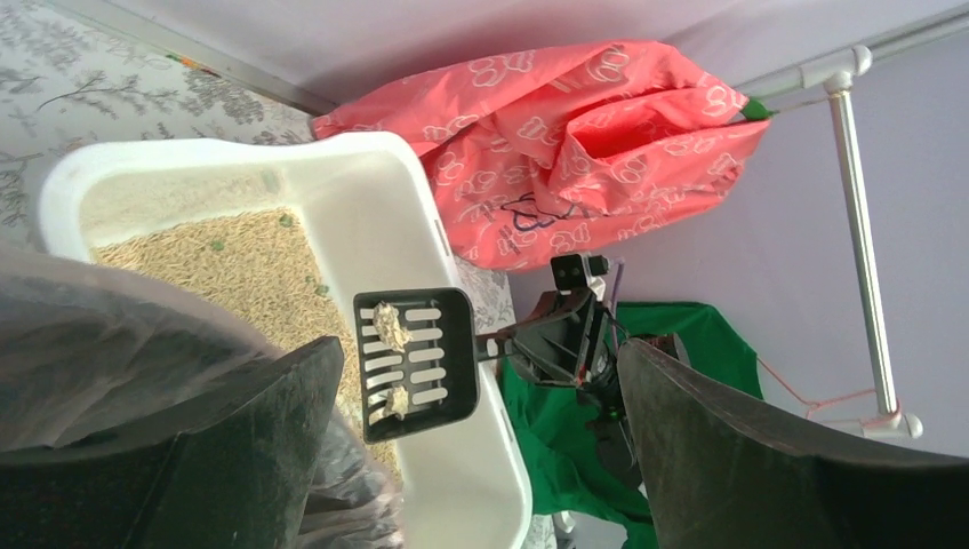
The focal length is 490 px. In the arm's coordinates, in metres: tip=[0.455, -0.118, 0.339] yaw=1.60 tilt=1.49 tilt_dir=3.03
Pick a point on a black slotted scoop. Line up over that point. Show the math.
Black slotted scoop: pixel (432, 371)
Where the gripper would land: (33, 446)
Error right in the image ≈ 0.162 m
Error up in the image ≈ 0.067 m
Image right, in the arm's axes = (cos(yaw), sin(yaw)) = (cos(1.60), sin(1.60)) = (-0.029, 1.000)
Image up, in the arm's axes = (-sin(yaw), cos(yaw)) = (-1.000, -0.029)
Move = error right × image right + error up × image up = 0.162 × (-0.029, 1.000) + 0.067 × (-1.000, -0.029) = (-0.072, 0.160) m
Target = tip + move = (0.455, -0.118) + (-0.072, 0.160) = (0.383, 0.042) m
Distance to move = √((-0.072)² + 0.160²) = 0.175 m
Lined up already (within 0.02 m)? 0.175 ≥ 0.02, so no
